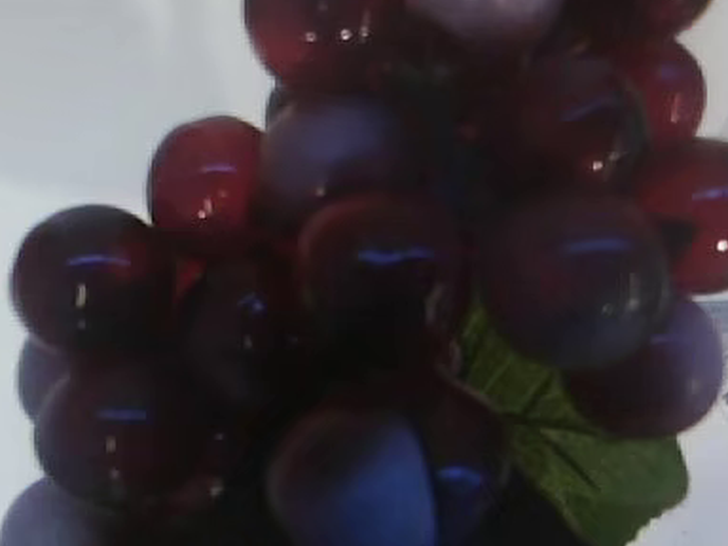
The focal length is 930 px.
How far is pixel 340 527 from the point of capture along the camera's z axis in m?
0.075

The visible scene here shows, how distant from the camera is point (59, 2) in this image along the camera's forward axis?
10.97 inches

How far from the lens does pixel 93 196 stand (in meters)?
0.295

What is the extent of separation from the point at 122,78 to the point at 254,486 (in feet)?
0.729

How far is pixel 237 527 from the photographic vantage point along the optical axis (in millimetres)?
86

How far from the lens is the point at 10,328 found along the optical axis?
29.9 centimetres

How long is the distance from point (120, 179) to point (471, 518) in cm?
23.3

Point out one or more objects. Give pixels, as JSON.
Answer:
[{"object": "grapes", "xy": [416, 281]}]

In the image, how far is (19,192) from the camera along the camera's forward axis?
0.950 ft

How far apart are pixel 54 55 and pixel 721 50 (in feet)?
0.765

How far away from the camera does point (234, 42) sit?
295 mm

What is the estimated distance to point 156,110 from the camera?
0.964 feet

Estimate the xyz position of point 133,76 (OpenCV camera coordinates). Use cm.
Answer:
(-7.2, -6.2, 28.9)

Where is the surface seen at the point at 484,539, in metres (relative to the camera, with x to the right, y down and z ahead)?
(0.011, 0.023, 0.085)
